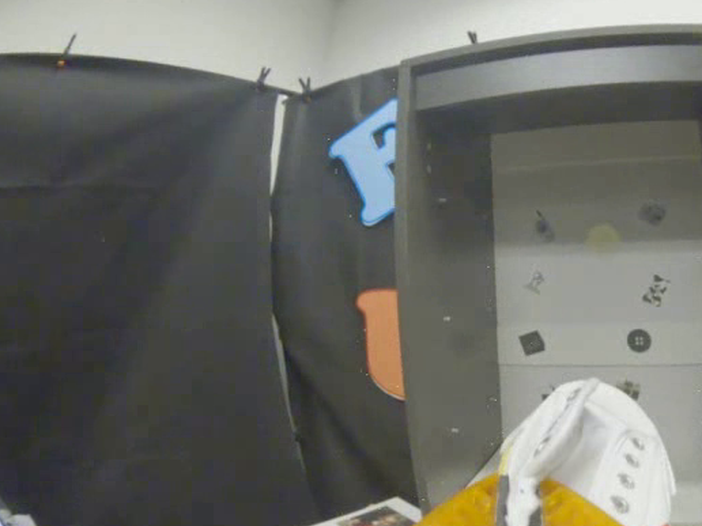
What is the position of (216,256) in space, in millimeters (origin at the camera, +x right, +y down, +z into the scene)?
(-376, -28, 1167)

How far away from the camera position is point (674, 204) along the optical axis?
52.8 centimetres

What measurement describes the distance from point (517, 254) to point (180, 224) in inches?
34.37

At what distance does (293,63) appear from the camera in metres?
1.975

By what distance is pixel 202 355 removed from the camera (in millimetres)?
1093

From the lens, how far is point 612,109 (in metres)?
0.491

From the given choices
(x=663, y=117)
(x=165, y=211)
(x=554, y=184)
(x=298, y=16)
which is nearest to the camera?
(x=663, y=117)

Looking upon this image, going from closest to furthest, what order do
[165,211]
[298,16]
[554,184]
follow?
[554,184]
[165,211]
[298,16]

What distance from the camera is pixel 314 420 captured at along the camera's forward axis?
1180mm

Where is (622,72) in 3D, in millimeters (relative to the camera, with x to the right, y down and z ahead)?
(271, -256, 373)

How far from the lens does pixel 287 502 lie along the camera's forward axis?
110.1 cm

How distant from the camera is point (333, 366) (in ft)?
3.773

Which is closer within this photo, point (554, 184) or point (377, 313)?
point (554, 184)

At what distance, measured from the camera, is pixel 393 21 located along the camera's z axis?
184.4 centimetres

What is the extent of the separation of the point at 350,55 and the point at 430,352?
6.460 feet

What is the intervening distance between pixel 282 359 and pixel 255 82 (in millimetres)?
988

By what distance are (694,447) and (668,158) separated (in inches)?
21.53

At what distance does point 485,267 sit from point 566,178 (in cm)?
21.5

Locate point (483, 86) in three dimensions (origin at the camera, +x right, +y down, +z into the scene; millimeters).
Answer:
(138, -245, 467)

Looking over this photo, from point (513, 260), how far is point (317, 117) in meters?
0.935

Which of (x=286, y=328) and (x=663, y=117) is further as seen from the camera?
(x=286, y=328)

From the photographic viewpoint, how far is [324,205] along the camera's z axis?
4.108 ft

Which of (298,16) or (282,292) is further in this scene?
(298,16)
